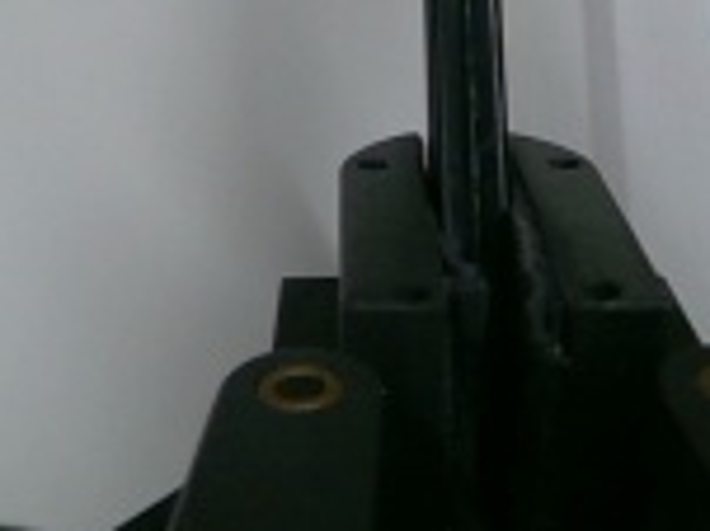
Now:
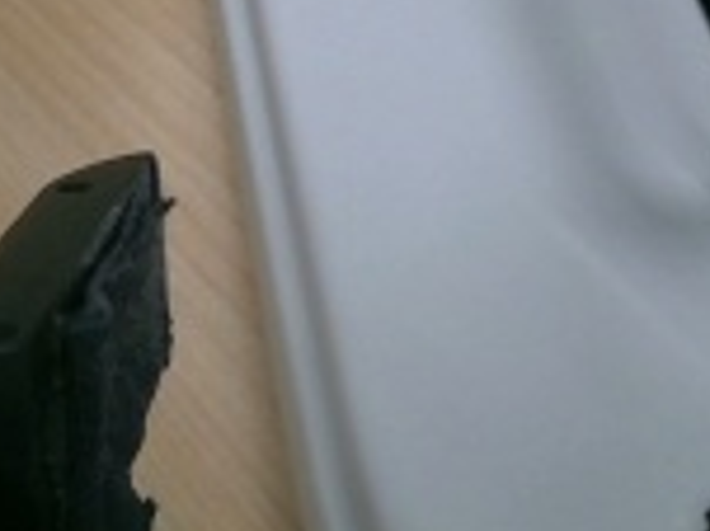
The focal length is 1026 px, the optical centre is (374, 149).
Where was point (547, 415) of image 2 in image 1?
out of view
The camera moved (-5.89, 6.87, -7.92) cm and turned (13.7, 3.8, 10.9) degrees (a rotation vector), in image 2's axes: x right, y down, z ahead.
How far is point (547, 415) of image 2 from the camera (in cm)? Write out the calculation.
Match in image 1: out of view, so can't triangulate
Depth by eye ≈ 16.3 cm
